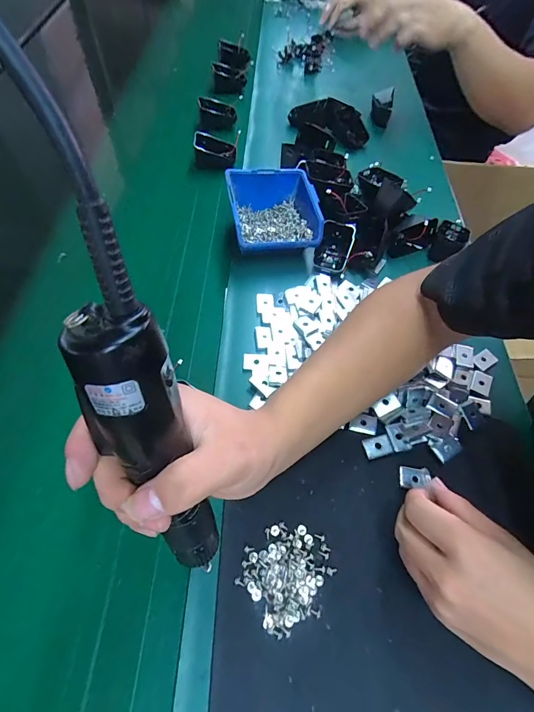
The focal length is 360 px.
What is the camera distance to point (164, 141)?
60.09 inches

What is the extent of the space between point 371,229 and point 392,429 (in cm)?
27.5

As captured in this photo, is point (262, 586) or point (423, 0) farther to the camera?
point (423, 0)

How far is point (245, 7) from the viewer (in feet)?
3.601

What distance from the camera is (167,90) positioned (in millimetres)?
1321

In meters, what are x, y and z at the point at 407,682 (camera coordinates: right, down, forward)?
(0.106, 0.248, 0.273)

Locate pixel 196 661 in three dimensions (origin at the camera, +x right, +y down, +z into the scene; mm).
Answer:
(-53, 232, 274)

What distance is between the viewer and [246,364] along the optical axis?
0.400 metres

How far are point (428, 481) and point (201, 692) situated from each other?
235 mm

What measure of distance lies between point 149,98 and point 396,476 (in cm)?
158.1

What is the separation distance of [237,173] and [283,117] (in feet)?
0.924

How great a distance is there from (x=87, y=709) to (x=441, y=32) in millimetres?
935

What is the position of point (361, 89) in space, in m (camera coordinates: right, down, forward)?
(0.195, -0.549, 0.743)

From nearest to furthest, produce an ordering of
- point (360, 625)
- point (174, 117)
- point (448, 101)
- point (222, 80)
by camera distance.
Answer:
1. point (360, 625)
2. point (222, 80)
3. point (448, 101)
4. point (174, 117)

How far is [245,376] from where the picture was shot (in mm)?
393

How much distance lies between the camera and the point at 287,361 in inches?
15.78

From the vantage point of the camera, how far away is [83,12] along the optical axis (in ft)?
3.600

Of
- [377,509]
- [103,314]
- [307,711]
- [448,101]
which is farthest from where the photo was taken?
[448,101]

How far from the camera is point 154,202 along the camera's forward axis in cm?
177.9

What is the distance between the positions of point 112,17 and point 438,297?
1.443 meters

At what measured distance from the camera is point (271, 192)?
51.3 cm

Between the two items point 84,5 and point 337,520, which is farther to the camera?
point 84,5

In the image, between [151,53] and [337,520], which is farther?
[151,53]
